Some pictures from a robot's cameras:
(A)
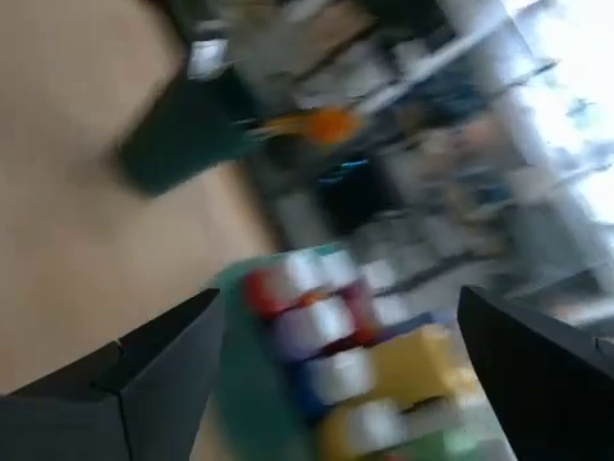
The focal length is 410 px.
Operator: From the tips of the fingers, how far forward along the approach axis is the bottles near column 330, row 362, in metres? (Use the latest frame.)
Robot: Roughly 0.11 metres.
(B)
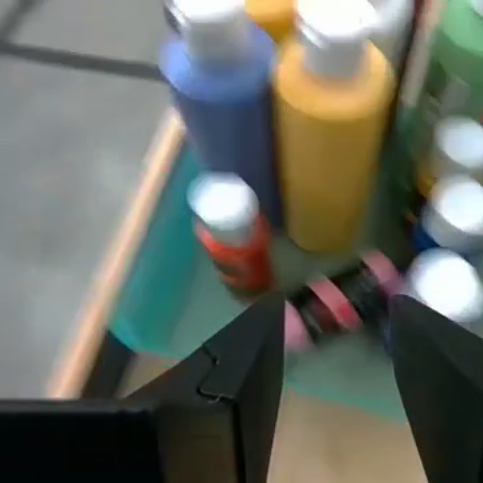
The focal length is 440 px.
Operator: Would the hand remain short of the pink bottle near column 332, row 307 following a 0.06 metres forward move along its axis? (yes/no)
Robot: yes
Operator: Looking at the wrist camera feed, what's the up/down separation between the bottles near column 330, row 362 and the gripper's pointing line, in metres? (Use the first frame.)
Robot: Offset is 0.11 metres down.
